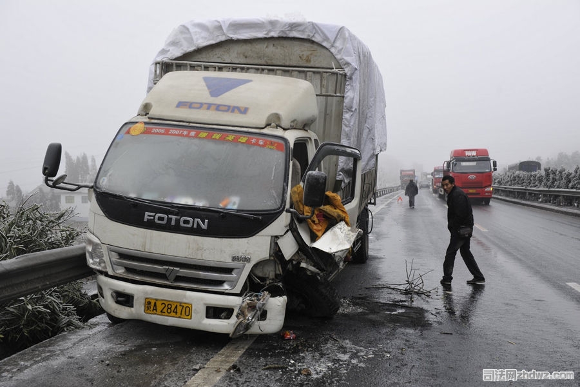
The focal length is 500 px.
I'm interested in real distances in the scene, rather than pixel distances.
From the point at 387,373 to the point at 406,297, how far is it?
2924 millimetres

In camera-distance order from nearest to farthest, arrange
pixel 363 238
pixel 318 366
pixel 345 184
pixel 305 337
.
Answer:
pixel 318 366, pixel 305 337, pixel 345 184, pixel 363 238

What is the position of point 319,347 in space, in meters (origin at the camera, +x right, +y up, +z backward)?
(0.26, -1.37, -4.48)

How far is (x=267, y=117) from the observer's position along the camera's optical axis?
493 cm

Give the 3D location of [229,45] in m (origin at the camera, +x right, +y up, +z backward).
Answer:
(-0.83, 2.04, -6.91)

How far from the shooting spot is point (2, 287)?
3.92 meters

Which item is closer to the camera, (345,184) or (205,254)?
(205,254)

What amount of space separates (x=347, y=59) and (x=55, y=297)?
451 centimetres

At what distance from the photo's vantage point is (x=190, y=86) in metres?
5.30

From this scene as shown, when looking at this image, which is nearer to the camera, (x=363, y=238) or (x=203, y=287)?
(x=203, y=287)

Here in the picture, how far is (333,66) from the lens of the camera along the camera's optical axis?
6684mm

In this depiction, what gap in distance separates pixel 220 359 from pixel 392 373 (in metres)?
1.38

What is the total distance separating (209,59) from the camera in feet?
22.7

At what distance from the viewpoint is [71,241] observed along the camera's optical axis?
566 centimetres

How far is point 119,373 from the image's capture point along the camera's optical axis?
3.71m

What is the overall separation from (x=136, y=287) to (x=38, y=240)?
1705mm

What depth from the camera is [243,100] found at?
16.6 ft

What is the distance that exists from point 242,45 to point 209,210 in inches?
135

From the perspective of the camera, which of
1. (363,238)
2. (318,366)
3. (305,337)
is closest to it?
(318,366)

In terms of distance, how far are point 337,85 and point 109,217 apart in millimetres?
3537

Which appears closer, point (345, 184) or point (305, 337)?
point (305, 337)

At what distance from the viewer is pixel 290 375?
3.80m

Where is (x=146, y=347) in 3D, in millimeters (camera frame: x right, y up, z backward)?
(-1233, -1322, -4316)
